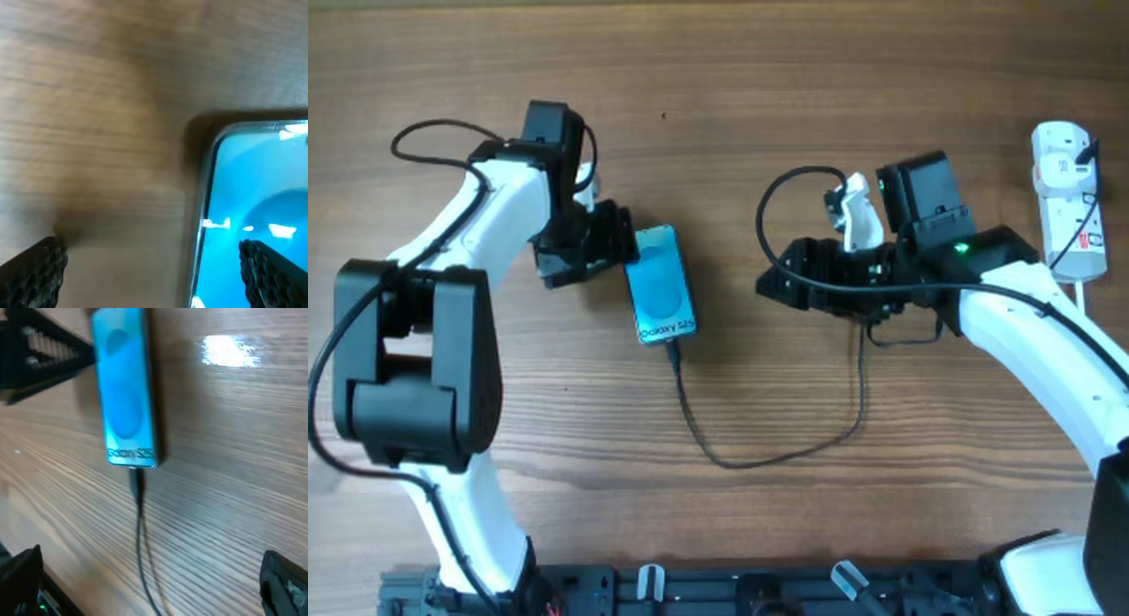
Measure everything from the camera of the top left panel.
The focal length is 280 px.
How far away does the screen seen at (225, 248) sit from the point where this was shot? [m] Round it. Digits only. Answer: 0.11
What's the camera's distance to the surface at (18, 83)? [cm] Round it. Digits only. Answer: 7
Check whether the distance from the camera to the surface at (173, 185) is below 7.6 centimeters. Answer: no
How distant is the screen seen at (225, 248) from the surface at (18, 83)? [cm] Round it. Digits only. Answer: 9
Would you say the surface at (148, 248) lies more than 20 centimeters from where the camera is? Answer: no
